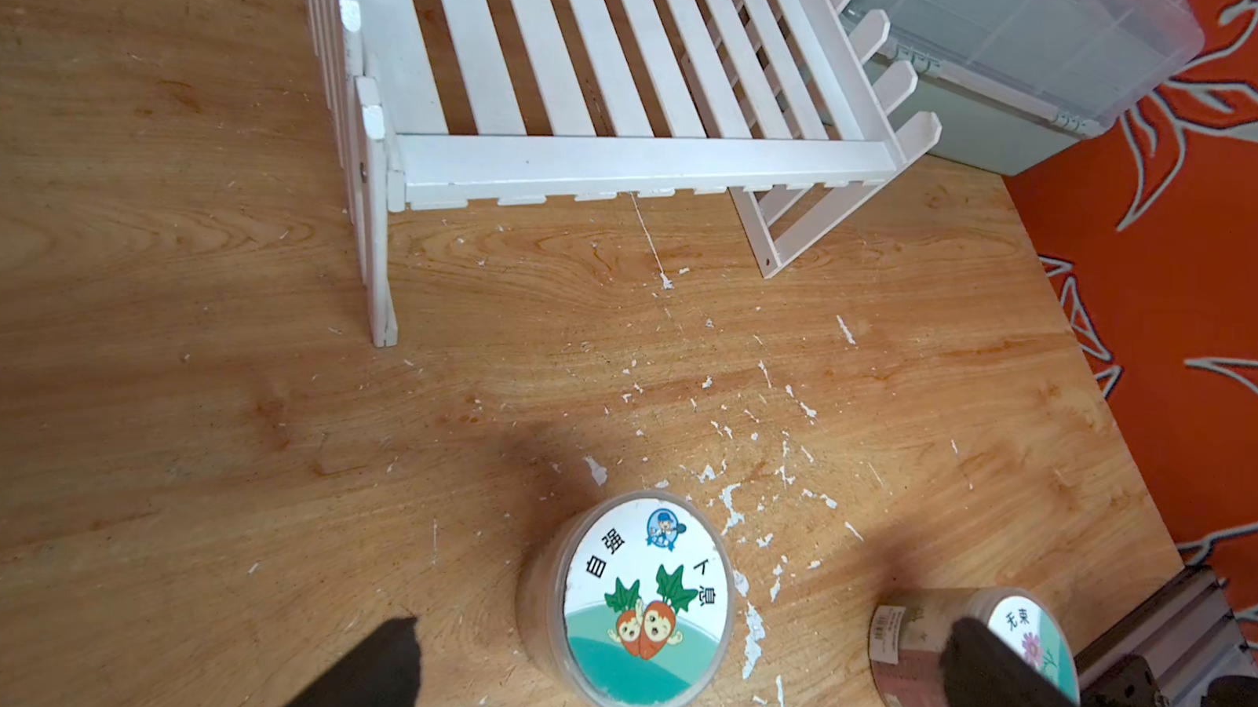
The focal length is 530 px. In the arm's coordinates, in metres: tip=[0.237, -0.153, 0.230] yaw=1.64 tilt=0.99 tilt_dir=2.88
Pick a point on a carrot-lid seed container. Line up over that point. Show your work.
Carrot-lid seed container: pixel (649, 605)
Spot straight below the gripper: (487, 621)
Error right in the picture ≈ 0.052 m
Error up in the picture ≈ 0.006 m
Picture right, in the arm's axes = (cos(yaw), sin(yaw)) = (cos(1.64), sin(1.64)) = (-0.069, 0.998)
Picture up, in the arm's axes = (-sin(yaw), cos(yaw)) = (-0.998, -0.069)
Move = error right × picture right + error up × picture up = 0.052 × (-0.069, 0.998) + 0.006 × (-0.998, -0.069) = (-0.010, 0.051) m
Goal = tip + move = (0.237, -0.153) + (-0.010, 0.051) = (0.227, -0.102) m
Length of the move = √((-0.010)² + 0.051²) = 0.052 m
Lined up to begin with (within 0.02 m)? 0.052 ≥ 0.02, so no
